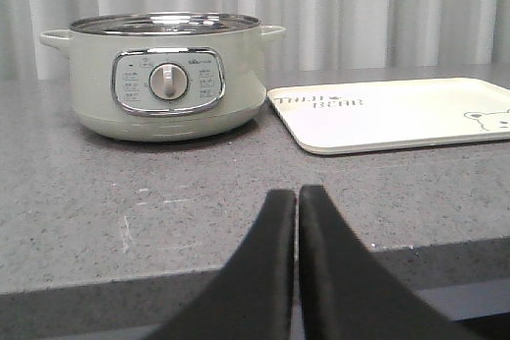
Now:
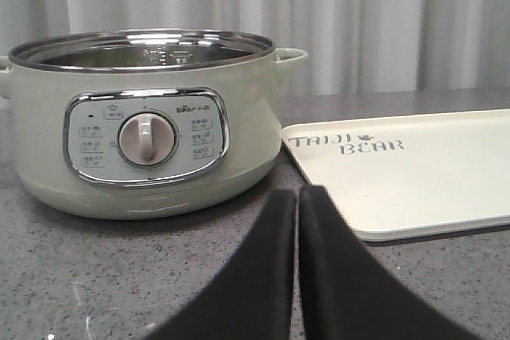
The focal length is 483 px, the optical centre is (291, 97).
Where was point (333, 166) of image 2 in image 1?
[306, 115]
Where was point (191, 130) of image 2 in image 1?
[198, 76]
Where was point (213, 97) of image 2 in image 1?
[214, 55]
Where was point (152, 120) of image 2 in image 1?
[172, 68]
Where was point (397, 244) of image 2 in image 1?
[341, 156]
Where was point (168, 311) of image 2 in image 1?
[184, 187]
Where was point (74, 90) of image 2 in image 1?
[118, 48]
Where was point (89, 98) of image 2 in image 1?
[129, 53]
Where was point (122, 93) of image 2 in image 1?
[151, 50]
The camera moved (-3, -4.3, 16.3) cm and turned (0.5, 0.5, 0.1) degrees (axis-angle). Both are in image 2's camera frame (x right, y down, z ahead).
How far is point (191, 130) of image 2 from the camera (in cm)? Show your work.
Match in image 1: (198, 76)
Lens distortion: small
Without the rotation = (198, 76) rotated by (-0.5, -0.5, -0.1) degrees = (194, 80)
Shift in y = 80 - 130 = -50 px
Pixels from centre = 80 - 97 = -17 px
Depth = (focal length * move down - pixels from centre * move ahead) / shift = (483 * (-4.3) - (-17) * 16.3) / (-50) = (-2076.9 - (-277.1)) / (-50) = -1799.8 / (-50) = 36.0 cm
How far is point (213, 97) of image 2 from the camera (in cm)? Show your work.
Match in image 1: (214, 55)
Lens distortion: small
Without the rotation = (214, 55) rotated by (-0.5, -0.5, -0.1) degrees = (210, 59)
Shift in y = 59 - 97 = -38 px
Pixels from centre = 59 - 97 = -38 px
Depth = (focal length * move down - pixels from centre * move ahead) / shift = (483 * (-4.3) - (-38) * 16.3) / (-38) = (-2076.9 - (-619.4)) / (-38) = -1457.5 / (-38) = 38.4 cm
